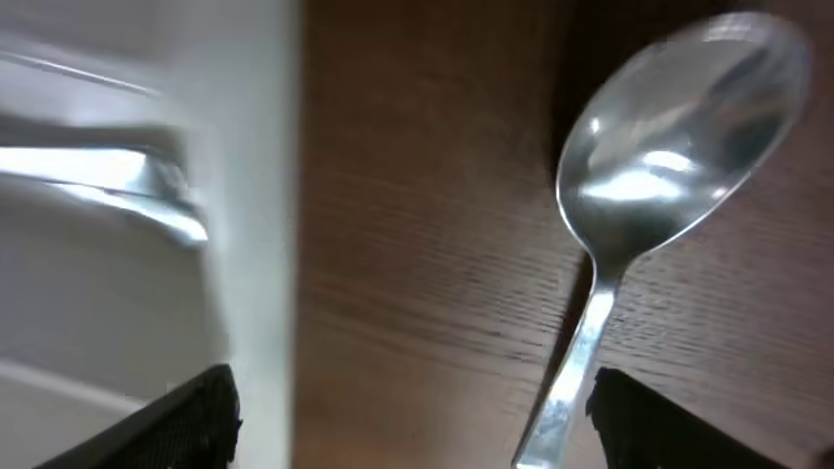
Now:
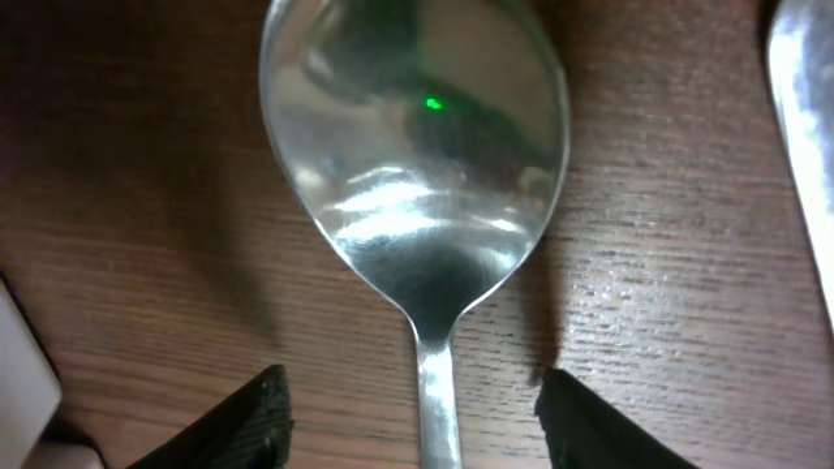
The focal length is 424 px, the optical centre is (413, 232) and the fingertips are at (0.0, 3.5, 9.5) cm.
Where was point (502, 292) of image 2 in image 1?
[669, 245]
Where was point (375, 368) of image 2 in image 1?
[537, 299]
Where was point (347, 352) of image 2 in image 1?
[521, 284]
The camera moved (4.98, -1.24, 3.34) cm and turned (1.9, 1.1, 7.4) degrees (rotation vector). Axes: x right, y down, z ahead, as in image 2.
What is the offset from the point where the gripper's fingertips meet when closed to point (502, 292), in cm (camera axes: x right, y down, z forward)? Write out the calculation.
Same point in image 1: (669, 245)
Lens distortion: small
Corrected for the turn = (669, 245) rotated by (-1.9, -1.1, -7.4) degrees = (659, 227)
Shift in x = 659 - 502 = 157 px
Pixels from centre = 659 - 413 = 246 px
Depth = (focal length * move right - pixels from centre * move ahead) / shift = (424 * 4.98 - 246 * 3.34) / 157 = (2111.52 - 821.64) / 157 = 1289.88 / 157 = 8.2 cm
Right of the camera = (x - centre x) * depth / focal length = (502 - 413) * 8.2 / 424 = 1.7 cm
Down from the camera = (y - centre y) * depth / focal length = (292 - 232) * 8.2 / 424 = 1.2 cm
From the fingertips = (right, down, depth) - fingertips = (1.7, 1.2, 8.2) - (0.0, 3.5, 9.5) = (1.7, -2.3, -1.3) cm
Is that point where the fingertips would close? no
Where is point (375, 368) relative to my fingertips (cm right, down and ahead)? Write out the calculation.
Same point in image 1: (537, 299)
Lens distortion: small
Corrected for the turn = (537, 299) rotated by (-1.9, -1.1, -7.4) degrees = (537, 297)
Shift in x = 537 - 375 = 162 px
Pixels from centre = 537 - 413 = 124 px
Depth = (focal length * move right - pixels from centre * move ahead) / shift = (424 * 4.98 - 124 * 3.34) / 162 = (2111.52 - 414.16) / 162 = 1697.36 / 162 = 10.5 cm
Right of the camera = (x - centre x) * depth / focal length = (375 - 413) * 10.5 / 424 = -0.9 cm
Down from the camera = (y - centre y) * depth / focal length = (368 - 232) * 10.5 / 424 = 3.4 cm
From the fingertips = (right, down, depth) - fingertips = (-0.9, 3.4, 10.5) - (0.0, 3.5, 9.5) = (-0.9, -0.1, 1.0) cm
Is that point where the fingertips would close? maybe
